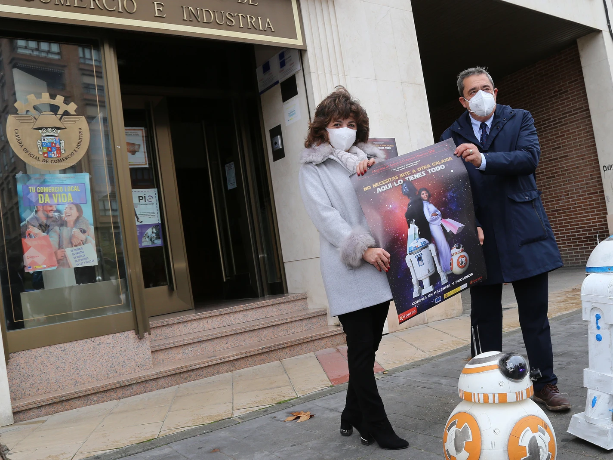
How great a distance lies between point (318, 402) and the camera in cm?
369

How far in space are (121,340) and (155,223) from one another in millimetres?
2432

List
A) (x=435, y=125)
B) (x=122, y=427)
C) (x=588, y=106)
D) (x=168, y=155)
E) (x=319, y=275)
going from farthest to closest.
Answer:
(x=435, y=125)
(x=588, y=106)
(x=168, y=155)
(x=319, y=275)
(x=122, y=427)

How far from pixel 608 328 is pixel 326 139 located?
5.49 feet

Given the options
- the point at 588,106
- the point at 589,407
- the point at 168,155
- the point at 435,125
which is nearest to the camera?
the point at 589,407

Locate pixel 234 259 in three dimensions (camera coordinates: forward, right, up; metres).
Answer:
(7.33, -0.98, -0.41)

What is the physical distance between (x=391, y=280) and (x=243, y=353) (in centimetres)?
273

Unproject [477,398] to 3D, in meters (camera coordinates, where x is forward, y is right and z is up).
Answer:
(1.96, 0.65, -0.64)

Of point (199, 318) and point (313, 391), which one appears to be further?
point (199, 318)

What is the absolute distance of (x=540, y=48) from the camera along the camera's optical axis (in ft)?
33.3

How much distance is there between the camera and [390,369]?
14.2ft

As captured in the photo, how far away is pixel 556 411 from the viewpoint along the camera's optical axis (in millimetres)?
2746

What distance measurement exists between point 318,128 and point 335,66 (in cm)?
349

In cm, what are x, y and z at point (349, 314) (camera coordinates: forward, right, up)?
(276, 23, -44)

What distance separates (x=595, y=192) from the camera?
1016 centimetres

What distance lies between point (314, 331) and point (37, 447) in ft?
9.21

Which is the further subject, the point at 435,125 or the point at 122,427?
the point at 435,125

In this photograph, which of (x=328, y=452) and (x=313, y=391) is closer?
(x=328, y=452)

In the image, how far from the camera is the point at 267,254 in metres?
6.88

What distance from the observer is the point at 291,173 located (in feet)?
20.6

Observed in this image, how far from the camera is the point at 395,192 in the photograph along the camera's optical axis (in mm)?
2652

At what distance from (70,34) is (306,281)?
3433 mm

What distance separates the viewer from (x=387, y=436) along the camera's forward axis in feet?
8.65
